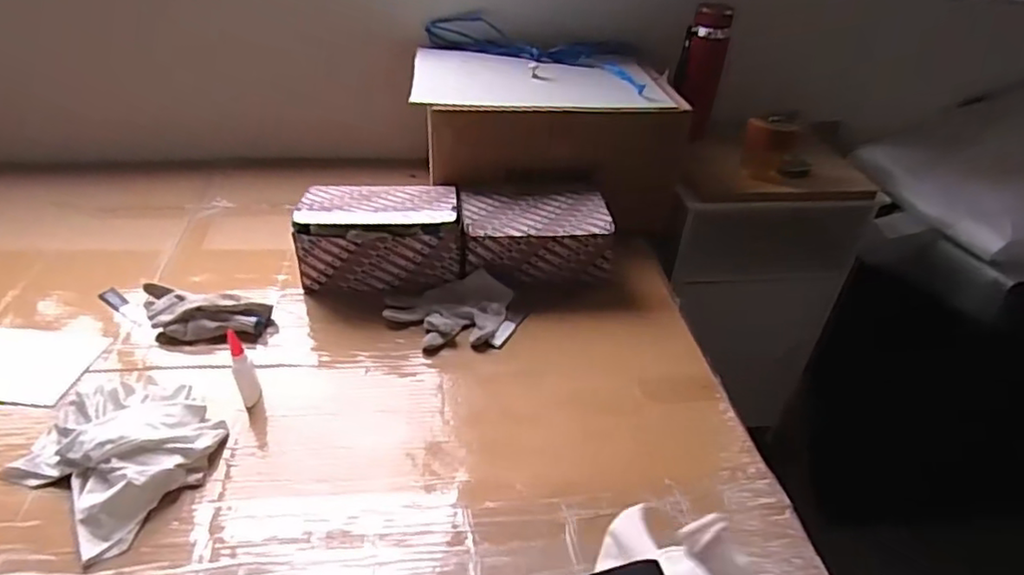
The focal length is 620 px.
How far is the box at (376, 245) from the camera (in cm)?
96.8
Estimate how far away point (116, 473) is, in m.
0.645
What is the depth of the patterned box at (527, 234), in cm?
101.2
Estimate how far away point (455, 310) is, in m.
0.890
